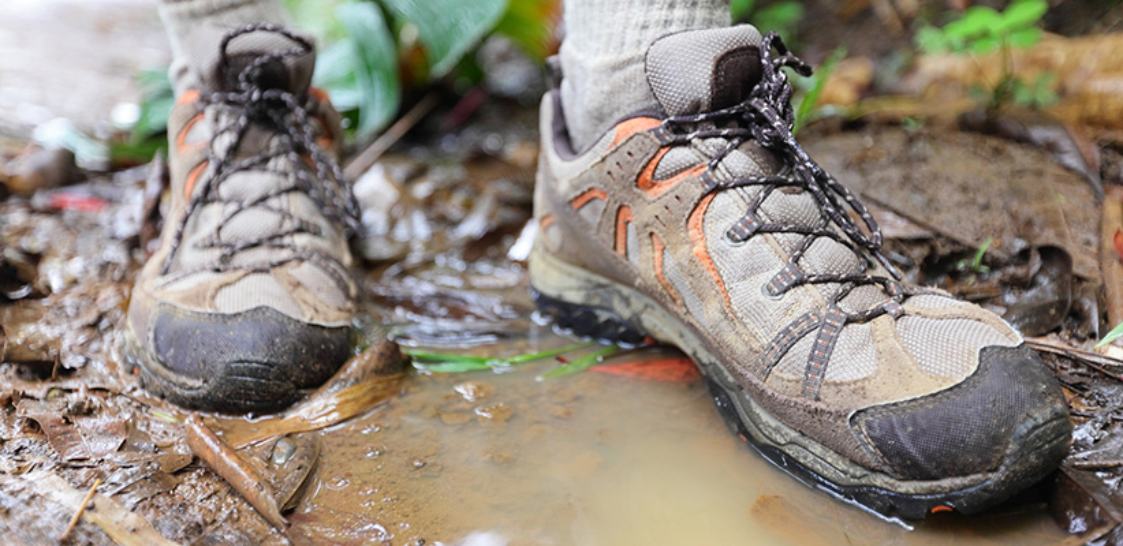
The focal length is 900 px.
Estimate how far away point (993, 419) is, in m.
0.368
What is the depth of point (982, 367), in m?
0.381
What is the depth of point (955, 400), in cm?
37.6
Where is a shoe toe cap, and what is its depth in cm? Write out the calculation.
Location: (974, 422)
Edge pixels: (868, 444), (1064, 403)
Size in the image = sqrt((1064 - 868)**2 + (444 - 403)**2) = 200 px
Real size ~ 8.4 cm
Distance from the camera = focal length * real size / size in the image = 900 * 8.4 / 200 = 37.8 cm
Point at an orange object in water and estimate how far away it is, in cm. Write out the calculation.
Location: (655, 370)
Edge pixels: (593, 369), (701, 374)
Size in the image = sqrt((701 - 593)**2 + (374 - 369)**2) = 108 px
Real size ~ 6.2 cm
Distance from the camera = focal length * real size / size in the image = 900 * 6.2 / 108 = 51.7 cm
